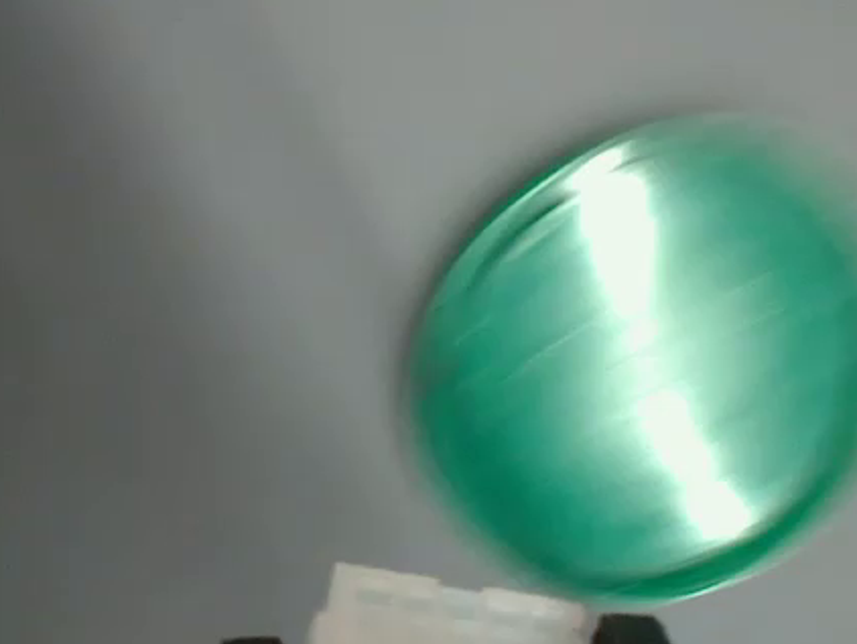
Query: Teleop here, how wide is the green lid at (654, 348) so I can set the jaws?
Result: 0.093 meters.
